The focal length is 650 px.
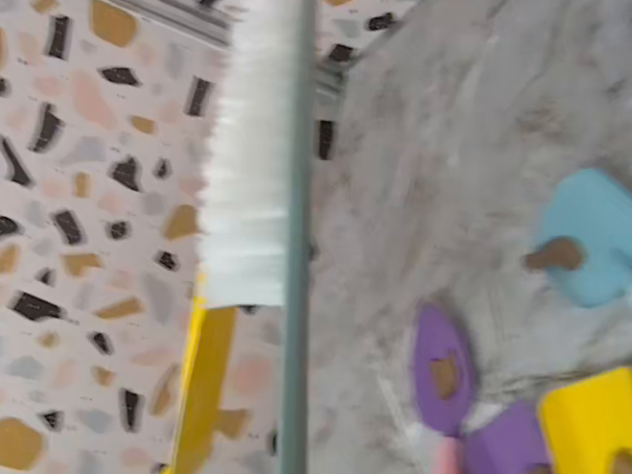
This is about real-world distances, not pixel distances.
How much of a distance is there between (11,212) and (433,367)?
1.716 feet

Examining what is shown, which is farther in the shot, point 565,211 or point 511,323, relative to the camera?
point 511,323

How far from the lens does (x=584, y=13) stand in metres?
0.503

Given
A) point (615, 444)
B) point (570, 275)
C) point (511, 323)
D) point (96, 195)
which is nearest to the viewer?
point (615, 444)

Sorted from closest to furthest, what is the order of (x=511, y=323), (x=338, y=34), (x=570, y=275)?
1. (x=570, y=275)
2. (x=511, y=323)
3. (x=338, y=34)

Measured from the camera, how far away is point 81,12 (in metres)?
0.816

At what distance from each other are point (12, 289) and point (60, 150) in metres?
0.168

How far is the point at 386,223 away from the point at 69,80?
0.431m

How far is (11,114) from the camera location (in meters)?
0.767

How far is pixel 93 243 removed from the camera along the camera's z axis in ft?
2.585

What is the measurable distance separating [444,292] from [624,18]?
9.12 inches

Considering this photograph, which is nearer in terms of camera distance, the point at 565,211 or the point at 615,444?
the point at 615,444

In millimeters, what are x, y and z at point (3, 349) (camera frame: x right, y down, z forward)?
(-365, 124, 729)

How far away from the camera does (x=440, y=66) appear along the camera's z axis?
67.0cm

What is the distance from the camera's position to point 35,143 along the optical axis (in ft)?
2.543

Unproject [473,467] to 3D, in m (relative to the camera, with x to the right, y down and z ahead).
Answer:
(0.110, 0.154, 0.454)

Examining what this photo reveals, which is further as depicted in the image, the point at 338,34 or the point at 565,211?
the point at 338,34

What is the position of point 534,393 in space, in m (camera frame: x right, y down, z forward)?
(0.149, 0.102, 0.446)

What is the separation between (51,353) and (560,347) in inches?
22.73

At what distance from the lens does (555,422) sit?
396 millimetres

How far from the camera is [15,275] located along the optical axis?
0.747 meters

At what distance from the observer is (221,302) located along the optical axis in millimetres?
113

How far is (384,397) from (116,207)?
413 millimetres
